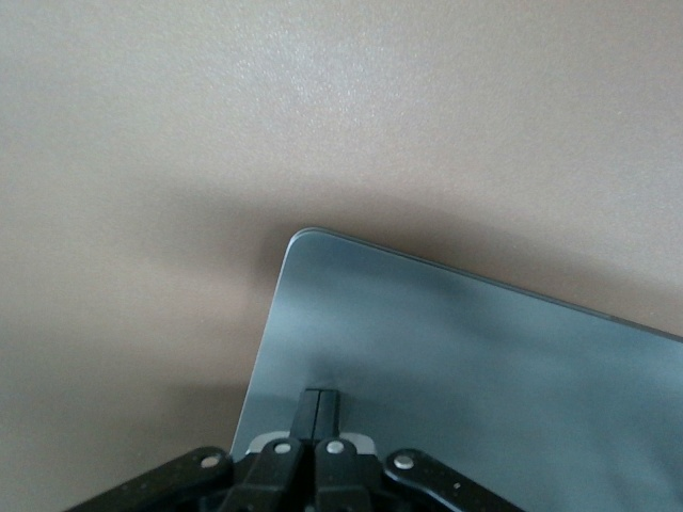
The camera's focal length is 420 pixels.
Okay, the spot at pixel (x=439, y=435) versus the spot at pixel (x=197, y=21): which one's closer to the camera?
The spot at pixel (x=197, y=21)

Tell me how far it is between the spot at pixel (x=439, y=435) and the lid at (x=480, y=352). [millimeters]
Roughly 39 millimetres

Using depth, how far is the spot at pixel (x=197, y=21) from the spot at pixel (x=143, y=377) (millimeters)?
Roughly 135 millimetres

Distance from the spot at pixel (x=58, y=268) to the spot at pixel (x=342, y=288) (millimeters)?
Roughly 109 millimetres

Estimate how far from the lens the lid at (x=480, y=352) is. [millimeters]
Roughly 158 millimetres

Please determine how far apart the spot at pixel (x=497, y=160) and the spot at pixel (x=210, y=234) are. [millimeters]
Roughly 109 millimetres

